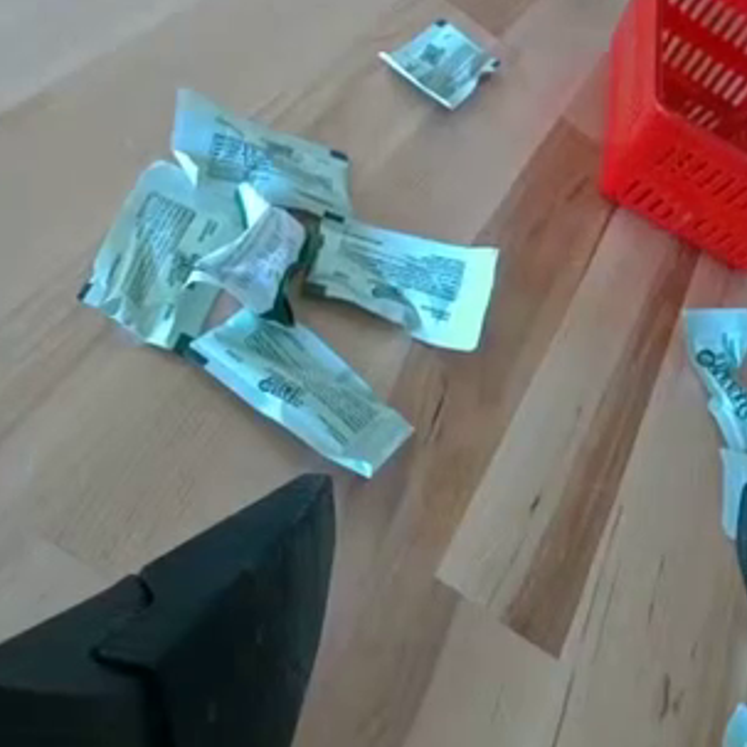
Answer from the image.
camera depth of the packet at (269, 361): 0.228 m
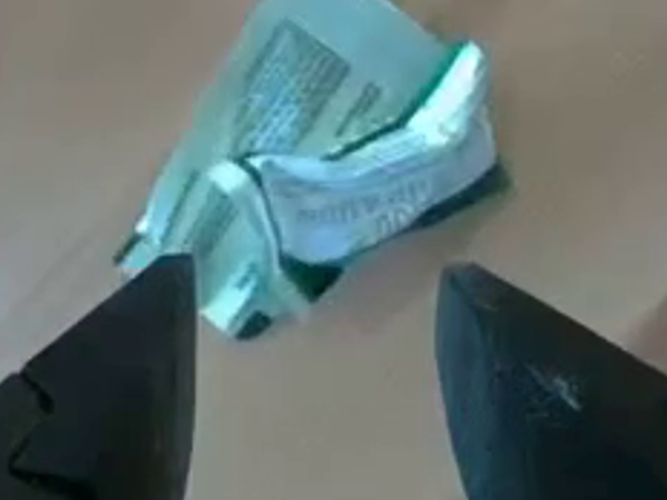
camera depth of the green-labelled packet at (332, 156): 0.159 m
